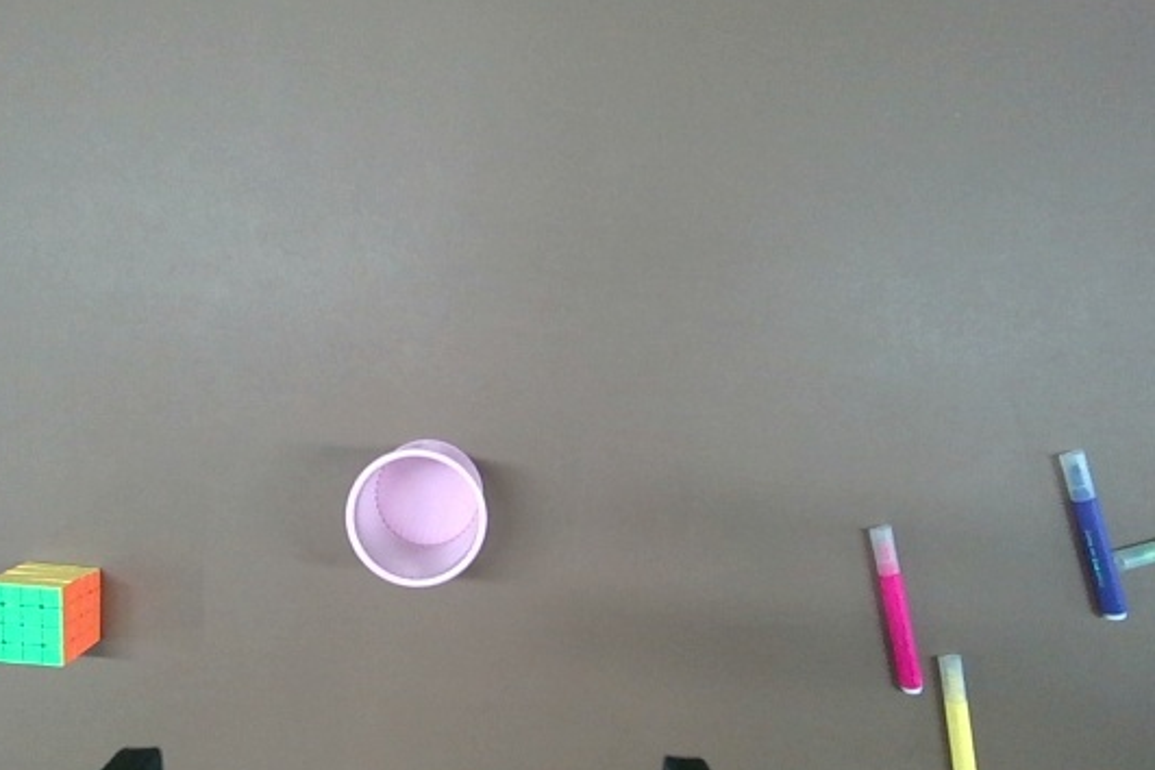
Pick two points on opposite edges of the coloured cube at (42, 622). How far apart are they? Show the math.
True size ~ 7.5 cm
Endpoints: (42, 564), (42, 664)
Size in pixels = 664 - 564 = 100 px
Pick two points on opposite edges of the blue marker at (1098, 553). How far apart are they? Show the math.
True size ~ 13.0 cm
Endpoints: (1073, 450), (1115, 619)
Size in pixels = sqrt((1115 - 1073)**2 + (619 - 450)**2) = 174 px
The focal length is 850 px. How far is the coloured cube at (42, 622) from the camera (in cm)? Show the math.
Depth = focal length * true size / size in pixels = 850 * 7.5 / 100 = 63.8 cm
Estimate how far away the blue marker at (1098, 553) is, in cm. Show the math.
Depth = focal length * true size / size in pixels = 850 * 13.0 / 174 = 63.5 cm
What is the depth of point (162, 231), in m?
0.616
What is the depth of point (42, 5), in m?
0.596
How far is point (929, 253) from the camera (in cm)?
59.4
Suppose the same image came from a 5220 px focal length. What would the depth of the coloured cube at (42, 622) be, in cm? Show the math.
Depth = focal length * true size / size in pixels = 5220 * 7.5 / 100 = 391.5 cm
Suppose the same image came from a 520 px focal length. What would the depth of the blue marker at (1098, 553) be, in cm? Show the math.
Depth = focal length * true size / size in pixels = 520 * 13.0 / 174 = 38.9 cm
